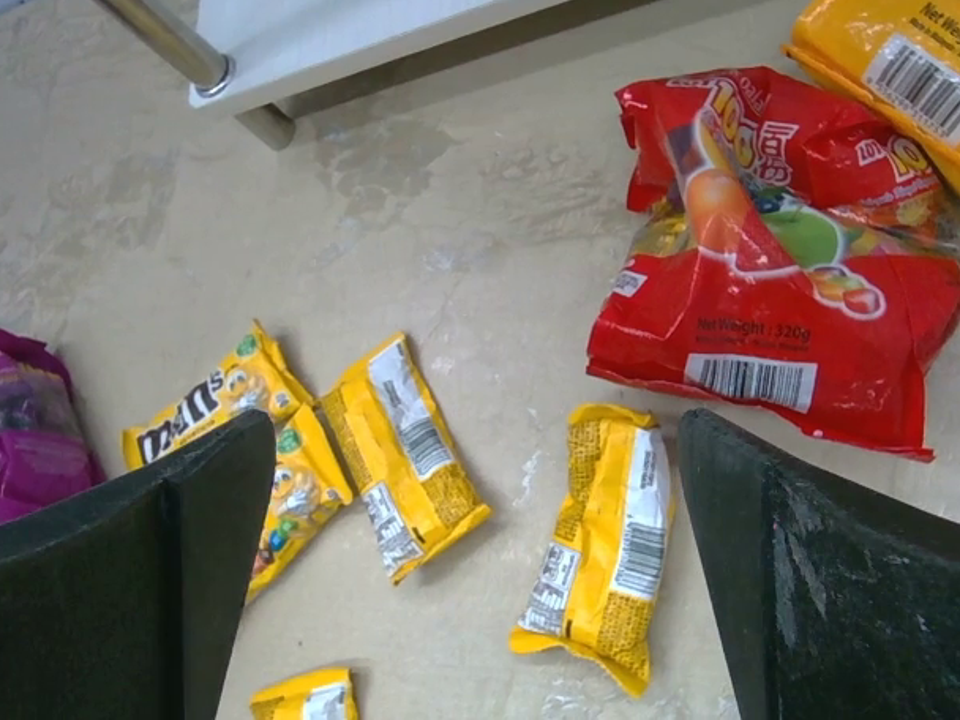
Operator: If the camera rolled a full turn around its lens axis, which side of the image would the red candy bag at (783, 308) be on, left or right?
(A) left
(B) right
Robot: (B)
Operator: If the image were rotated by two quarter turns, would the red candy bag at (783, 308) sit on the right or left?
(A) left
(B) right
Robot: (A)
